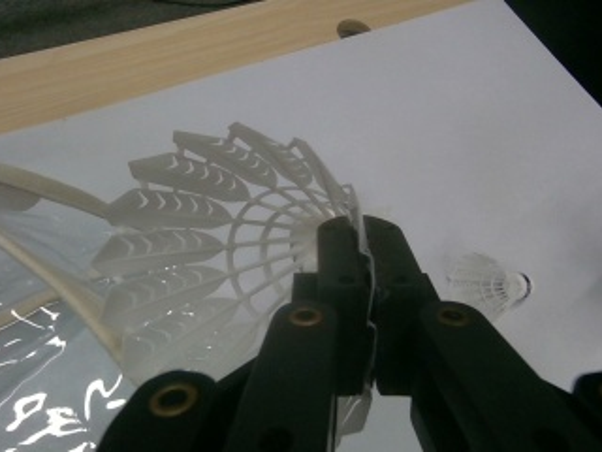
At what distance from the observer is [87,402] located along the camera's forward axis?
0.291 meters

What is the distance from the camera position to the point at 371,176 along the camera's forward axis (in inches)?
16.24

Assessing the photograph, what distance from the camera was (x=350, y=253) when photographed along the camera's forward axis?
95 millimetres

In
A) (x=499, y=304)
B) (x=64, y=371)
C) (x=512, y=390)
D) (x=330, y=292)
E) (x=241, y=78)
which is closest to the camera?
(x=512, y=390)

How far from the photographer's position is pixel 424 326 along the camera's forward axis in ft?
0.225

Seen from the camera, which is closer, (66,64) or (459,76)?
(66,64)

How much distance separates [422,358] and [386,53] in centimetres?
48.4

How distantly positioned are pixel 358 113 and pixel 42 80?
0.314m

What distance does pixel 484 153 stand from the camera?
45.7 centimetres

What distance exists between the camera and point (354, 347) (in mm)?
81

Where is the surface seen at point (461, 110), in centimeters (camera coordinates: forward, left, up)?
(47.8, -19.2, 13.8)

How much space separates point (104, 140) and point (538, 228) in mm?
444

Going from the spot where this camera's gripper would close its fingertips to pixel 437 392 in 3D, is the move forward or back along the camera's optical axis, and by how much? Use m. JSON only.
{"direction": "back", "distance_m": 0.048}

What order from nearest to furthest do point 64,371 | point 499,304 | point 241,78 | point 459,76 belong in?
point 64,371, point 499,304, point 241,78, point 459,76

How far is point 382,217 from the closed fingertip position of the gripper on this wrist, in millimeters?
292

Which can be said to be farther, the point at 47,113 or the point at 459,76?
the point at 459,76

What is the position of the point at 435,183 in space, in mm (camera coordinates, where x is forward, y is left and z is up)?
(426, -142, 45)

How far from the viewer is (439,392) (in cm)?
6.4

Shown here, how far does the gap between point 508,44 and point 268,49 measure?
334 millimetres

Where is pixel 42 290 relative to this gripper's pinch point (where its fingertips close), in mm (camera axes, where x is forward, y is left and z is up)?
(194, 205, -41)

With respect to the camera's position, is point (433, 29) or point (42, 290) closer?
point (42, 290)

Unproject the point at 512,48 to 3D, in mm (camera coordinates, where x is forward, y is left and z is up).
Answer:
(545, -290, 243)

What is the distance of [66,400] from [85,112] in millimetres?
242

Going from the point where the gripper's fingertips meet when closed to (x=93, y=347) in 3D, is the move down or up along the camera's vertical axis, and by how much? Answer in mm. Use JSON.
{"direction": "down", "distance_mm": 81}

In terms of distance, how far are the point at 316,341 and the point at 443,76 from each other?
1.654ft

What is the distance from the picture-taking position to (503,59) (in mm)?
532

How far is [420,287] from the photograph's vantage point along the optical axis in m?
0.080
